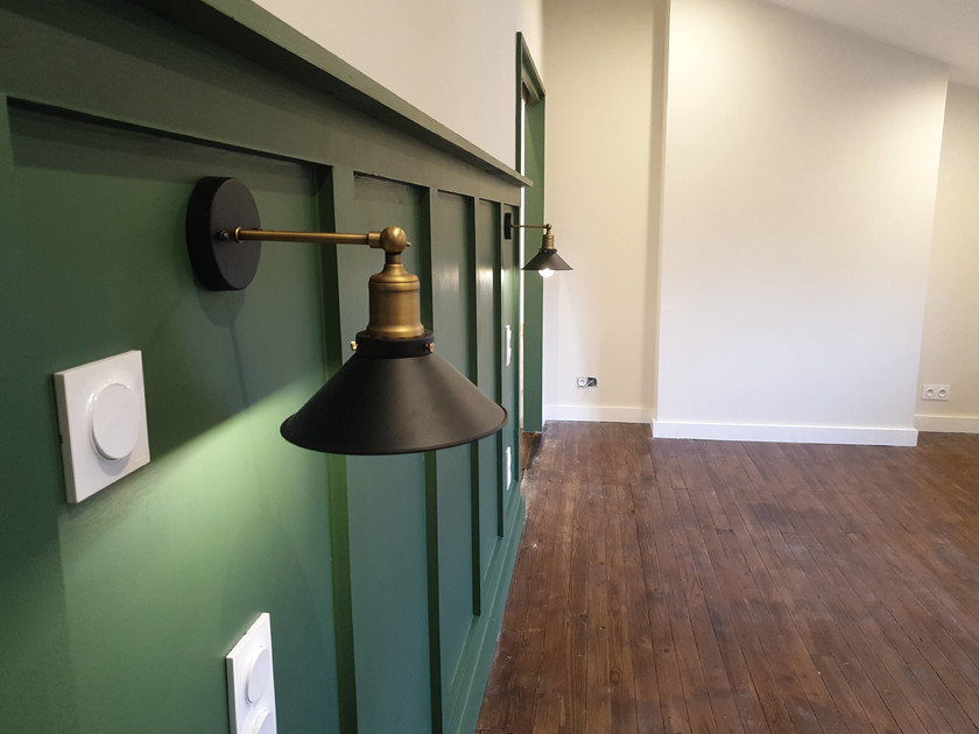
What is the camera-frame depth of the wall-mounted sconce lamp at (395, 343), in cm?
60.7
